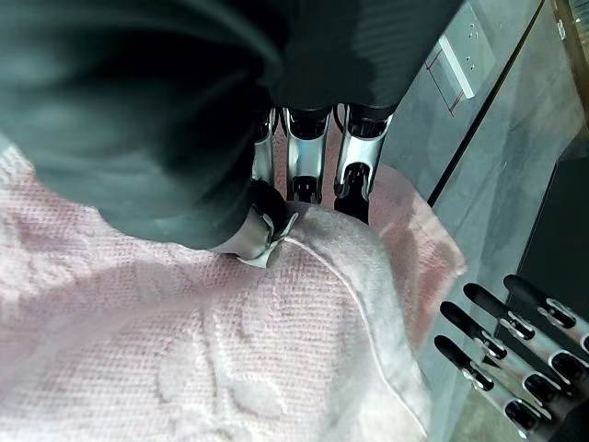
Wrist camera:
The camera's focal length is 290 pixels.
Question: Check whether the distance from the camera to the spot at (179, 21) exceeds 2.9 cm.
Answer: yep

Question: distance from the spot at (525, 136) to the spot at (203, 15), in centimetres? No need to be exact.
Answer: 52 cm

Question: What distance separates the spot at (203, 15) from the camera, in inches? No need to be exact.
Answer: 2 in

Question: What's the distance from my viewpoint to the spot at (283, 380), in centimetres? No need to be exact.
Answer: 9 cm

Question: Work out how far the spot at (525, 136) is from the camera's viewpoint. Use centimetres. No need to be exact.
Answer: 41 cm

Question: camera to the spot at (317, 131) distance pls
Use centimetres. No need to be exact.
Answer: 11 cm

